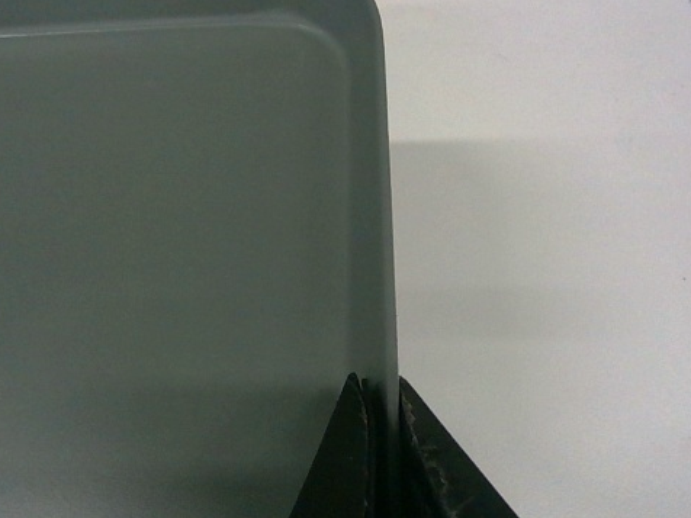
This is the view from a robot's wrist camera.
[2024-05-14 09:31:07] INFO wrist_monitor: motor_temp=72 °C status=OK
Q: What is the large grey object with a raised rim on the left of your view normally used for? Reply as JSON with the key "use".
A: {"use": "holding or carrying items"}
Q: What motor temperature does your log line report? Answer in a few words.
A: 72 °C
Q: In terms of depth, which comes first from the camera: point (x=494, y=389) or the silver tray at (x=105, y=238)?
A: silver tray at (x=105, y=238)
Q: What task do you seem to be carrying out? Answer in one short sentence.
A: I seem to be gripping a container by its edge, perhaps to move it.
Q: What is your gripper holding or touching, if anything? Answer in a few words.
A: The rim of a grey tray or bin
